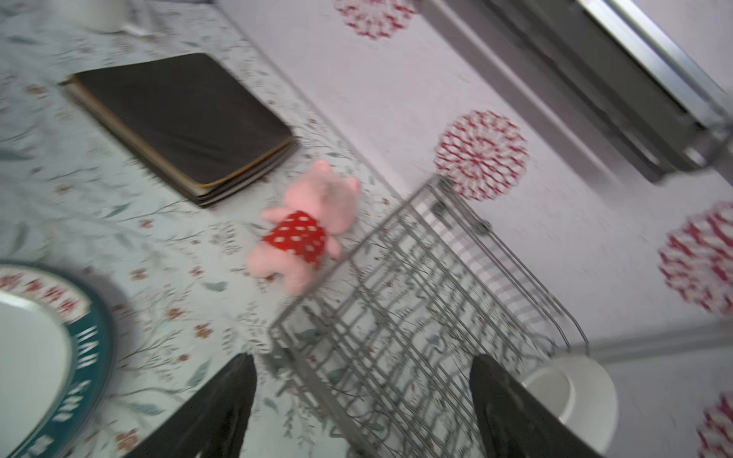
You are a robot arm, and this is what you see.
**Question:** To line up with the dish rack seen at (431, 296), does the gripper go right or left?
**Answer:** Right.

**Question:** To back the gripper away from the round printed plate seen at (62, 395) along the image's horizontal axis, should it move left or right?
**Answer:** Right.

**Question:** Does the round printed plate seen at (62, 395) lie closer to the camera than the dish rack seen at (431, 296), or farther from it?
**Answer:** Closer.

